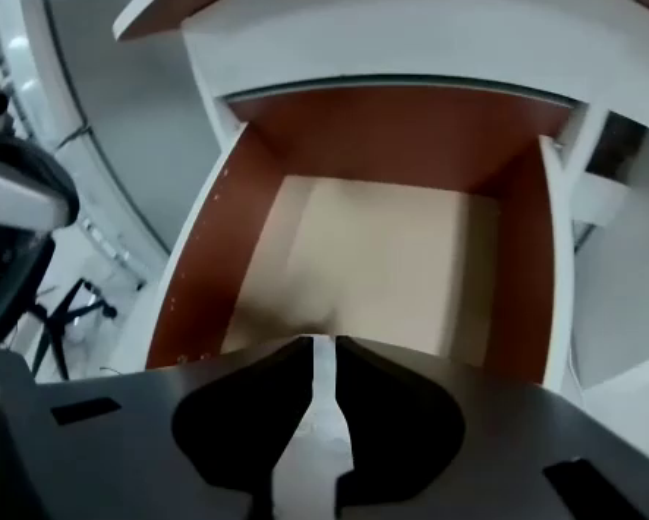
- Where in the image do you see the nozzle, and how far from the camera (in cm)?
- I can't see the nozzle here.
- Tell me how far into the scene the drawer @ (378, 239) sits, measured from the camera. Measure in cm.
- Approximately 22.8 centimeters.
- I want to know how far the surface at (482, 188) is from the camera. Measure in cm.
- 18.9 centimeters from the camera.
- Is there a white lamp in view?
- no
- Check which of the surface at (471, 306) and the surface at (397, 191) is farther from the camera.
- The surface at (397, 191) is the farther one.
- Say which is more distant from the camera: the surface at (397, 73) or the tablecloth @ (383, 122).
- I can't spot any tablecloth.
